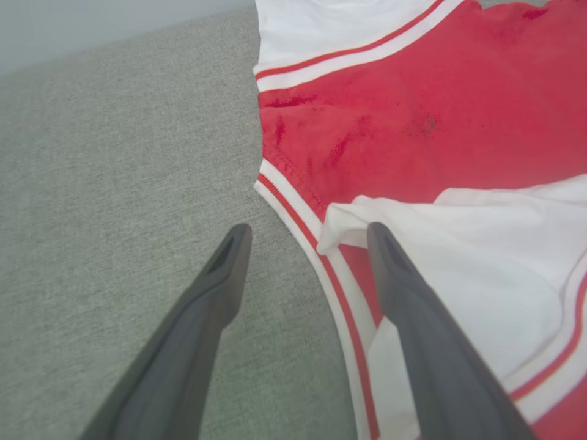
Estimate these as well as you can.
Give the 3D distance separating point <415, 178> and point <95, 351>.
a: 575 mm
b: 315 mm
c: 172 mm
c
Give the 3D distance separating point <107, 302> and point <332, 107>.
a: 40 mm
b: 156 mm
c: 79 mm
b
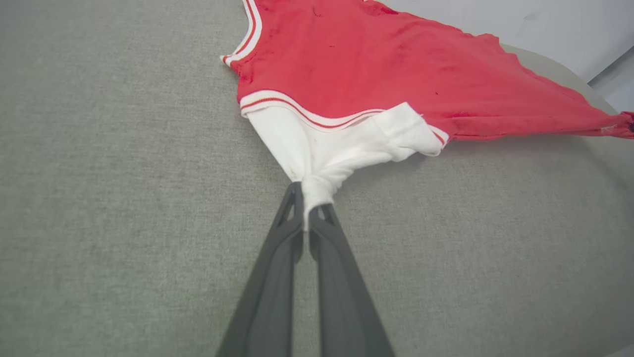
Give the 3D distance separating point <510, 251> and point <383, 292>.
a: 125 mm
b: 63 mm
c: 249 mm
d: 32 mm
a
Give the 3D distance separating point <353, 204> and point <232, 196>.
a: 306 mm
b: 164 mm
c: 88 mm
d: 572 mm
c
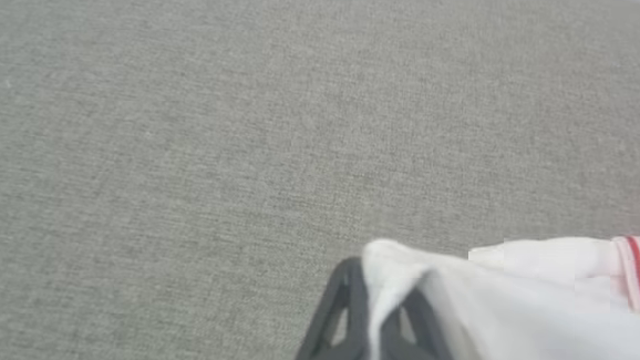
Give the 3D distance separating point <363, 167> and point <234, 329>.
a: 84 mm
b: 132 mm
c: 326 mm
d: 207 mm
a
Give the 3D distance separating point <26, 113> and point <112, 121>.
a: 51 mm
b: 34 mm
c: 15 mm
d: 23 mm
b
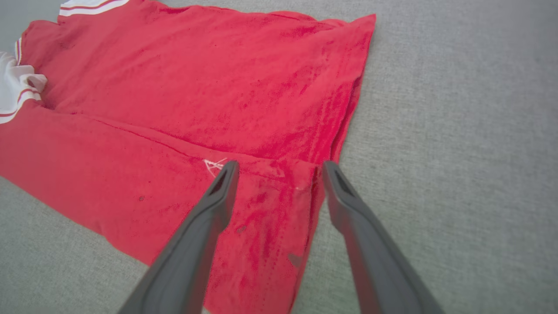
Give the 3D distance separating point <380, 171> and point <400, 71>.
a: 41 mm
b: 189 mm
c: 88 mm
c
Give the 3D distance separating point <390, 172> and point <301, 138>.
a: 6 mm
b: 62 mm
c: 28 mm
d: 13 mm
b
